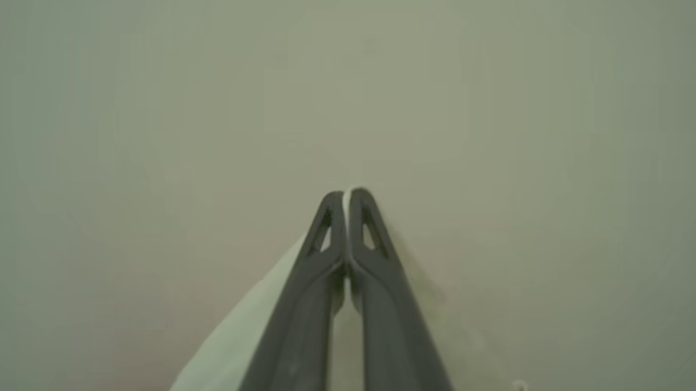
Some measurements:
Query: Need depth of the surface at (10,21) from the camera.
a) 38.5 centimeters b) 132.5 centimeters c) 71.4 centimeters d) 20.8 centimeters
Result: a)
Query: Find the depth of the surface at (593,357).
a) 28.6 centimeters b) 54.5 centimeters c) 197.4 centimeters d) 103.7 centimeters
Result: a)
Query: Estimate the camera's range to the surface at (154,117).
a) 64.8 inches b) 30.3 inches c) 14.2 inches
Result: c)
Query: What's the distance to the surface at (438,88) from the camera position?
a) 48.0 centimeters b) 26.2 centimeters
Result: b)
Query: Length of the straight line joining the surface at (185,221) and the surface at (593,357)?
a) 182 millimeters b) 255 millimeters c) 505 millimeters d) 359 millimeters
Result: d)
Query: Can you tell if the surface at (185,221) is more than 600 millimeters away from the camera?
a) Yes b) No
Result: b)
